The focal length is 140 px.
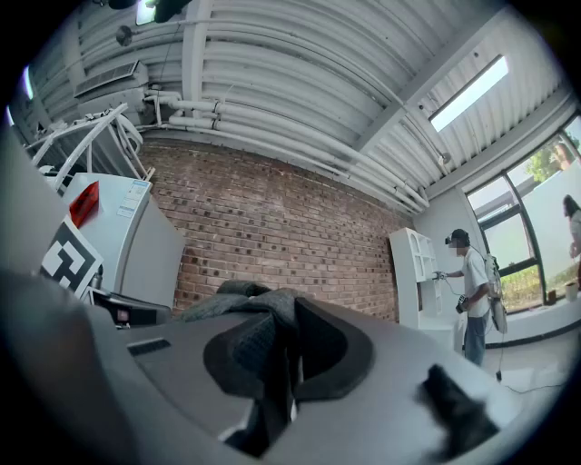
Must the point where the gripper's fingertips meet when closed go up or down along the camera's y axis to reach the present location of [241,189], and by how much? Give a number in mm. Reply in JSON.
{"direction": "up", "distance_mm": 427}

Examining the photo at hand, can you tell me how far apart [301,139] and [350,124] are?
64.1 centimetres

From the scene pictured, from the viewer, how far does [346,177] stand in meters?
1.549

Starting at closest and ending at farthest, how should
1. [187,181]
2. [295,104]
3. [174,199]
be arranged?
[174,199] → [187,181] → [295,104]

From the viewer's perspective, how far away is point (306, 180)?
1.450 meters

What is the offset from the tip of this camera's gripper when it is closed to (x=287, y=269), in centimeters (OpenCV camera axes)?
(-4.0, 22.8, 91.6)

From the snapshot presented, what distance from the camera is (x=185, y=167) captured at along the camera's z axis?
0.975 metres

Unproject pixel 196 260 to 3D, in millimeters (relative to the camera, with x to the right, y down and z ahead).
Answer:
(-654, 187, 802)

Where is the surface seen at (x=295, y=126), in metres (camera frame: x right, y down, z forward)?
(0.018, -0.951, 1.050)

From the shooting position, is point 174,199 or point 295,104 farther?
point 295,104

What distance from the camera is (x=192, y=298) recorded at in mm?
709

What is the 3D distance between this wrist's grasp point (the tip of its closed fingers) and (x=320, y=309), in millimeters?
34

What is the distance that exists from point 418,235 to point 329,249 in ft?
4.640

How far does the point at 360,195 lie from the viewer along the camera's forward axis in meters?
1.766

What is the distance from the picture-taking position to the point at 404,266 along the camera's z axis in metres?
1.318

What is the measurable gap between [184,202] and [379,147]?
2.267m

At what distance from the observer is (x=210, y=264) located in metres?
0.828

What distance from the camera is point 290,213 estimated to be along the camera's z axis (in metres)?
1.209

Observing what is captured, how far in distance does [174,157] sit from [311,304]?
63.94 inches

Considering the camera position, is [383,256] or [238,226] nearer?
[238,226]

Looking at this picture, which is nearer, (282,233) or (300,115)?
(282,233)

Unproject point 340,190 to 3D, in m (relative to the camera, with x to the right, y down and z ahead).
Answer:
(0.595, -0.530, 1.624)

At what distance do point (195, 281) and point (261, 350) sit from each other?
95.7 cm

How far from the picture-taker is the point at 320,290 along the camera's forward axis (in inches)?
41.77

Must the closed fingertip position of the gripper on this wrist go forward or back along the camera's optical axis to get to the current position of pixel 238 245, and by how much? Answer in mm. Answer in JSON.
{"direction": "forward", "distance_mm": 841}

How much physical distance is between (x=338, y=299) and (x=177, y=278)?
123.7 cm

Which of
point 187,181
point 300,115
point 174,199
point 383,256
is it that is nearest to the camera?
point 174,199
